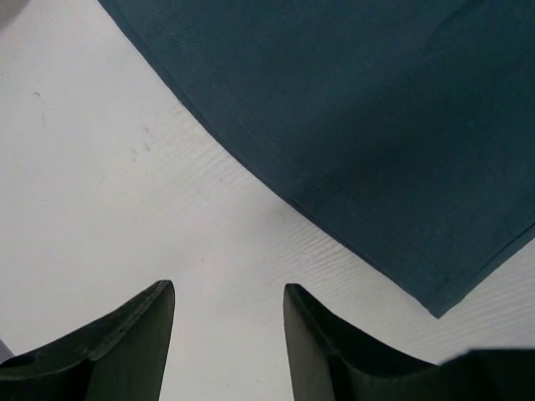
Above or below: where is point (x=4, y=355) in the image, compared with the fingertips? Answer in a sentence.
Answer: Point (x=4, y=355) appears below the fingertips in the image.
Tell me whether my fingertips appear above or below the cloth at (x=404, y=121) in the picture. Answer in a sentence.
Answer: The fingertips appear below the cloth at (x=404, y=121) in the picture.
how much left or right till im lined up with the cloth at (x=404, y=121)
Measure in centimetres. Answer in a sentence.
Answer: For the fingers to line up with the cloth at (x=404, y=121), the hand should shift 8.8 centimetres to the right.
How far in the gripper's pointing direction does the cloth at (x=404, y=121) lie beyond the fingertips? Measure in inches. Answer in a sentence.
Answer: Only counting the approach direction, the cloth at (x=404, y=121) is forward of the fingertip plane by 3.7 inches.
